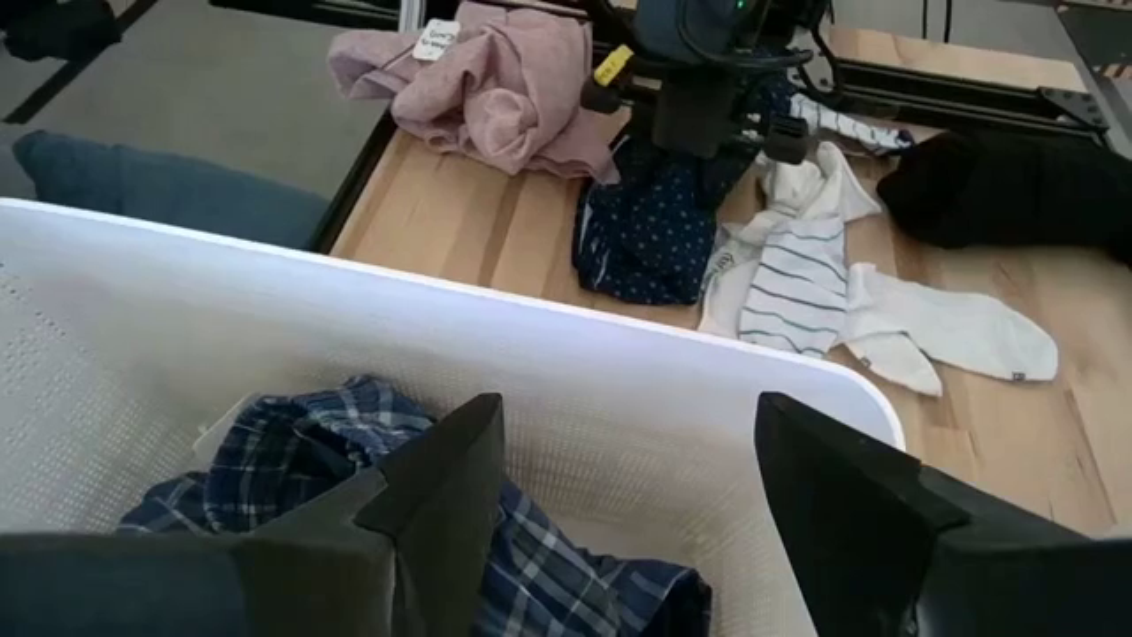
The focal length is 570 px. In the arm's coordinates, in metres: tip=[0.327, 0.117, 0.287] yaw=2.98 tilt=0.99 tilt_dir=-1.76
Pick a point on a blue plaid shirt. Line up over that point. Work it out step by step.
Blue plaid shirt: pixel (308, 439)
Going straight down, the gripper lands at: (578, 600)
Error right in the picture: about -0.128 m
Error up in the picture: about 0.061 m
Picture right, in the arm's axes = (cos(yaw), sin(yaw)) = (cos(2.98), sin(2.98)) = (-0.987, 0.161)
Picture up, in the arm's axes = (-sin(yaw), cos(yaw)) = (-0.161, -0.987)
Move = error right * picture right + error up * picture up = -0.128 * (-0.987, 0.161) + 0.061 * (-0.161, -0.987) = (0.117, -0.081) m
Goal = tip + move = (0.327, 0.117) + (0.117, -0.081) = (0.444, 0.036) m
Distance to move = sqrt(0.117^2 + (-0.081)^2) = 0.142 m
Lined up already (within 0.02 m)? 0.142 >= 0.02, so no
